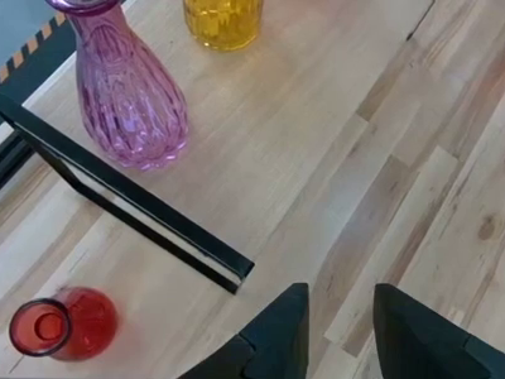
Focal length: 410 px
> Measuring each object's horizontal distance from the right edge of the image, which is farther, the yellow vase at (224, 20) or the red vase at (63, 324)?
the red vase
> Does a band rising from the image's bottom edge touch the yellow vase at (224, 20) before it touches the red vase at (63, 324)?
no
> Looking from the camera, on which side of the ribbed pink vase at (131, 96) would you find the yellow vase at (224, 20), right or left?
right
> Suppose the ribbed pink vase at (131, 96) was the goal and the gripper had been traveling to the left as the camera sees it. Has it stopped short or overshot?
stopped short
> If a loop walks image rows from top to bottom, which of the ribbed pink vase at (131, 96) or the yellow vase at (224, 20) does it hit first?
the yellow vase
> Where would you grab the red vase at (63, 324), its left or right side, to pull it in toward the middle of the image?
right
